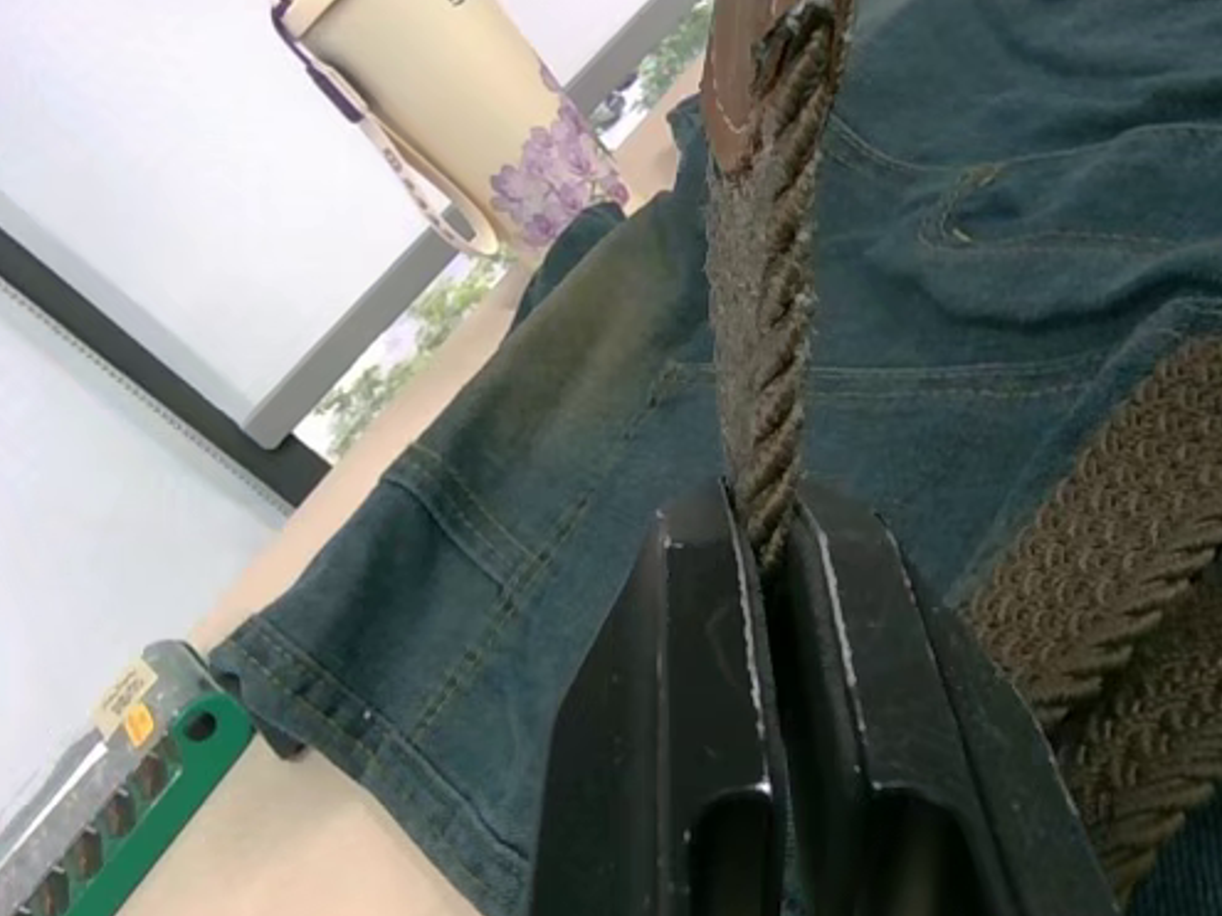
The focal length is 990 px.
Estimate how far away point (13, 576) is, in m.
0.628
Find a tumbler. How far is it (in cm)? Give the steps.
Pixel: (418, 58)
Edge pixels: (365, 130), (514, 25)
Span in the image = sqrt((514 - 365)^2 + (130 - 25)^2) = 182 px
Actual span: about 7.7 cm
Distance = focal length * actual span / span in the image = 990 * 7.7 / 182 = 41.9 cm
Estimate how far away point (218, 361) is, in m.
0.691
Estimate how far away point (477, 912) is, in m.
0.226
